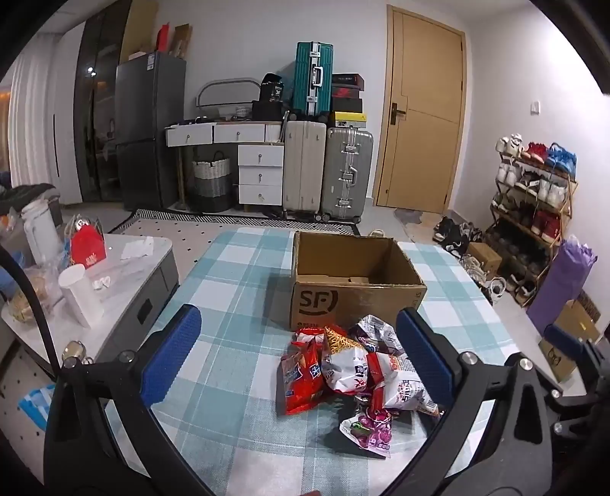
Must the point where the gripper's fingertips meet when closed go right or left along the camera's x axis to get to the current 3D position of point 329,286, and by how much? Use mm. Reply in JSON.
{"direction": "right", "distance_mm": 56}

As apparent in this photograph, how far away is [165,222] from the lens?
213.0 cm

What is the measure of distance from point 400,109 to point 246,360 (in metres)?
2.81

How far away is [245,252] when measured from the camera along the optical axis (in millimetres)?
730

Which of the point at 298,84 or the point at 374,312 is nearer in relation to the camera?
the point at 374,312

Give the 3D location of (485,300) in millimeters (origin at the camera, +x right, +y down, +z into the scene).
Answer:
(598, 189, 558)

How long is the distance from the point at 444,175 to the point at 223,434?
3.19m

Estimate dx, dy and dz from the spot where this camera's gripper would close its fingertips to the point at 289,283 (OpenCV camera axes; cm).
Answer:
(-2.6, 7.7, 48.5)

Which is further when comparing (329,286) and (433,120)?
(433,120)

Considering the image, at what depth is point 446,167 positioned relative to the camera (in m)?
2.45

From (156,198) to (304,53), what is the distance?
2.16m

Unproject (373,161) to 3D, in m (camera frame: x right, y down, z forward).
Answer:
(0.854, -0.916, 2.498)

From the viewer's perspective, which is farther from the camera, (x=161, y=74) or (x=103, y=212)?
(x=103, y=212)

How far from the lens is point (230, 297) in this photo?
1.795 feet

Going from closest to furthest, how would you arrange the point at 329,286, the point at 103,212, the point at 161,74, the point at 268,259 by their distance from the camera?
the point at 329,286
the point at 268,259
the point at 161,74
the point at 103,212

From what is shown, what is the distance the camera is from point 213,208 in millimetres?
2306

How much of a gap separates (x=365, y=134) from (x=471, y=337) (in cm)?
183.0

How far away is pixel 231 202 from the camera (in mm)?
2402

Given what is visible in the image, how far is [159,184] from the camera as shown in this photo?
2.18 metres

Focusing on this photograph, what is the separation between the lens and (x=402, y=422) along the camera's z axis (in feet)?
0.88

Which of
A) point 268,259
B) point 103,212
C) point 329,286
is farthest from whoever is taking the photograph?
point 103,212

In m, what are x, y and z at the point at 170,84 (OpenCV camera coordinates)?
(-1.389, -1.691, 1.826)

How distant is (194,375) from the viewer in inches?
13.67

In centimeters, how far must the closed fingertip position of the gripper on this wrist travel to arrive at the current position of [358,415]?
24.8

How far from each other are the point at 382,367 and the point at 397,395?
6.0cm

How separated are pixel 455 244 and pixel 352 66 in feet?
7.03

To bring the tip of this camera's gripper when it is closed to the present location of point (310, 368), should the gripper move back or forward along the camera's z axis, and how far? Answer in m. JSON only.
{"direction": "forward", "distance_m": 0.191}
